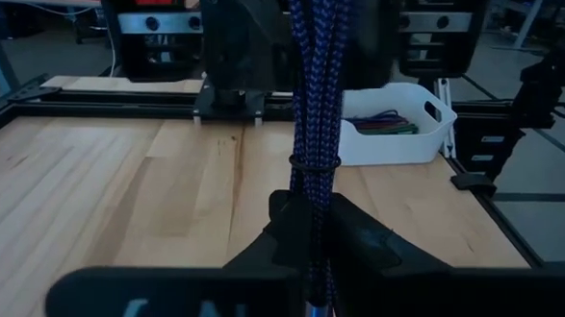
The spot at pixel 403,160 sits 47.6 cm from the camera.
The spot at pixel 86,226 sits 35.9 cm from the camera.
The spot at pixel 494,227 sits 38.1 cm from the camera.
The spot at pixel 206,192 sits 41.4 cm from the camera.
